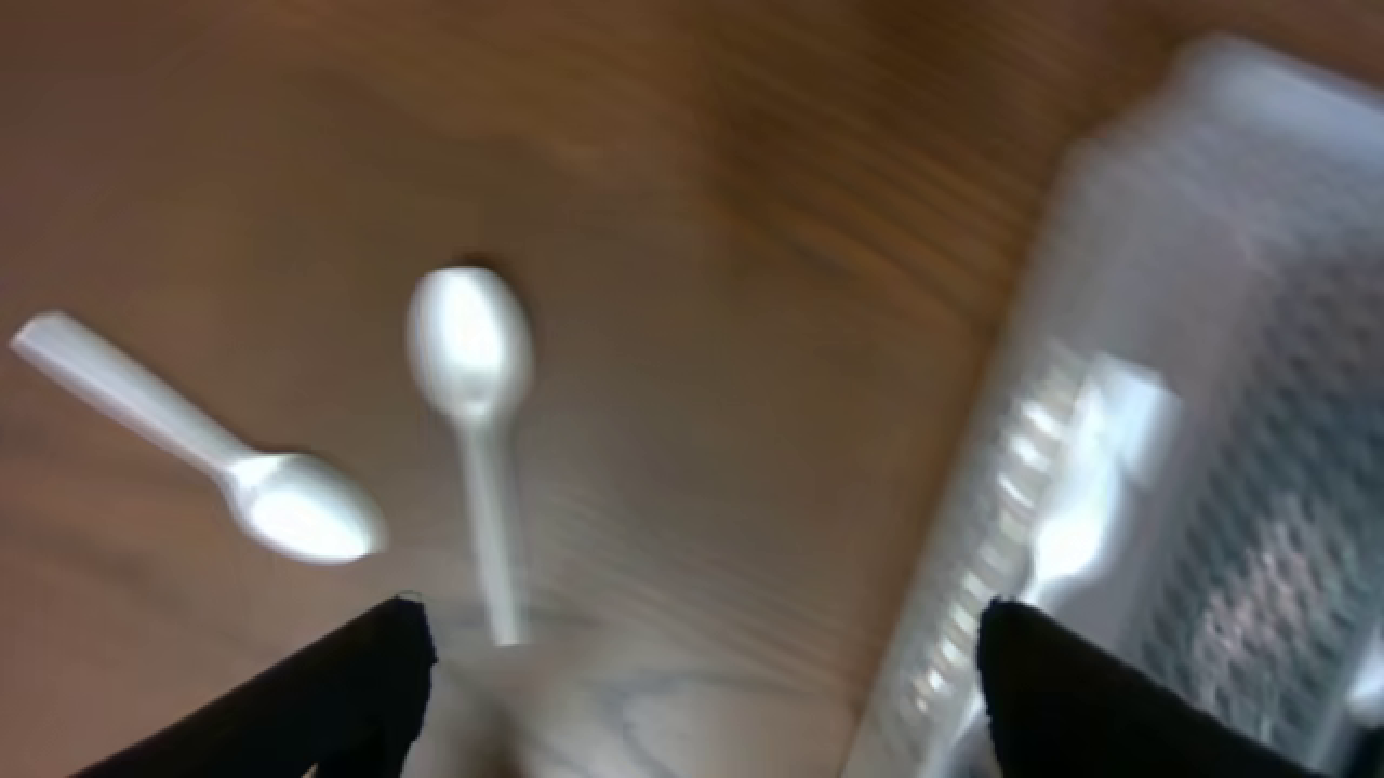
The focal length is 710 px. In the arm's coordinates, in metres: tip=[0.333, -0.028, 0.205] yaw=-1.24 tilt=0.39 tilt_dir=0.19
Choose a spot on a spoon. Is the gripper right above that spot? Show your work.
Spoon: at (305, 511)
Spot straight below the gripper: (665, 432)
Offset right in the picture ≈ -0.157 m
Offset up in the picture ≈ -0.035 m
Picture right, in the arm's axes = (cos(yaw), sin(yaw)) = (cos(-1.24), sin(-1.24)) = (0.325, -0.946)
Picture up, in the arm's axes = (-sin(yaw), cos(yaw)) = (0.946, 0.325)
Move = offset right × picture right + offset up × picture up = -0.157 × (0.325, -0.946) + (-0.035) × (0.946, 0.325) = (-0.084, 0.137) m
Target = tip + move = (0.333, -0.028) + (-0.084, 0.137) = (0.249, 0.109) m
Distance to move = √((-0.084)² + 0.137²) = 0.161 m
Lined up (within 0.02 m)? 0.161 ≥ 0.02, so no
